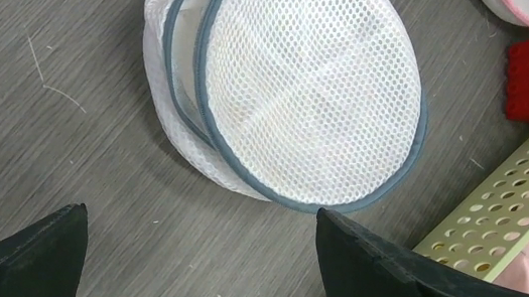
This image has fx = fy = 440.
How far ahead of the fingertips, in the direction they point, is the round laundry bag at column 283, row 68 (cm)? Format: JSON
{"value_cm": 12.7}
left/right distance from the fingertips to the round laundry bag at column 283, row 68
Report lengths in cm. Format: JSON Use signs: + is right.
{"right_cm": 4.8}
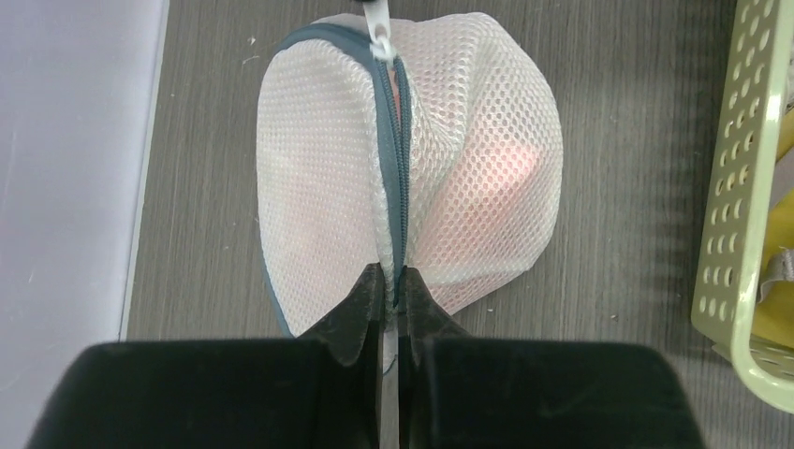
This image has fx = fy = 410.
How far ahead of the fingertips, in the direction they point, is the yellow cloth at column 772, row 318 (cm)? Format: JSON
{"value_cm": 0.7}
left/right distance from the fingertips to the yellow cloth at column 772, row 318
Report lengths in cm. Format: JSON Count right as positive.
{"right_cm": 18.3}
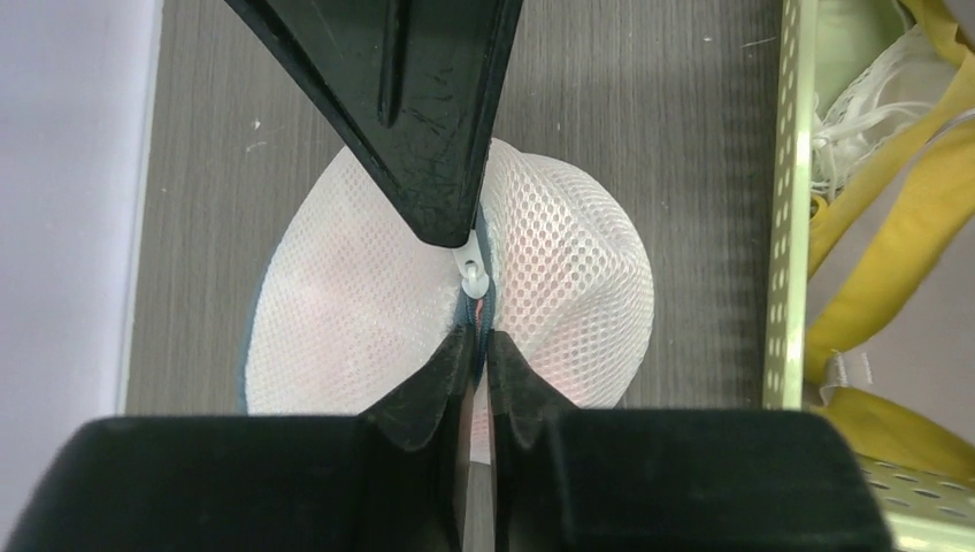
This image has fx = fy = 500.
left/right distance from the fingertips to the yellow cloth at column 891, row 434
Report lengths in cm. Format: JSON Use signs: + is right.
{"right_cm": 17.0}
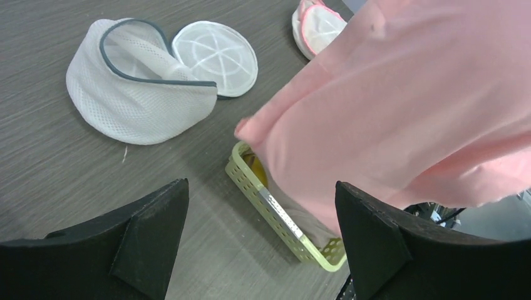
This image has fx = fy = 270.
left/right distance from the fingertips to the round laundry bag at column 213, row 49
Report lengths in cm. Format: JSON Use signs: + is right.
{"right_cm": -8.8}
